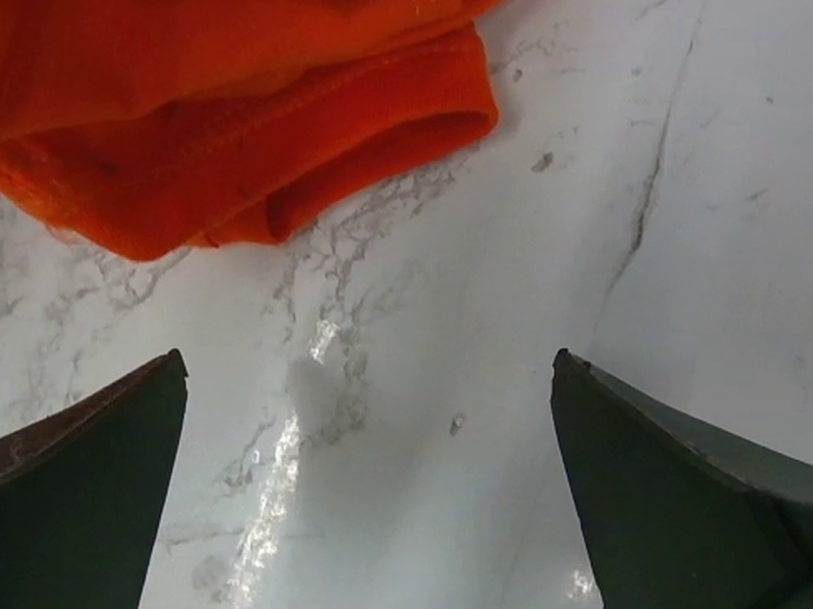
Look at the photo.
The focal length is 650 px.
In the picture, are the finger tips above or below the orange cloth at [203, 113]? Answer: below
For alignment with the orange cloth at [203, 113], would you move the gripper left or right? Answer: left
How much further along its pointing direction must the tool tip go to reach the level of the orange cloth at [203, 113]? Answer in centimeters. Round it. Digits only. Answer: 5
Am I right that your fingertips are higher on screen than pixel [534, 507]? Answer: yes
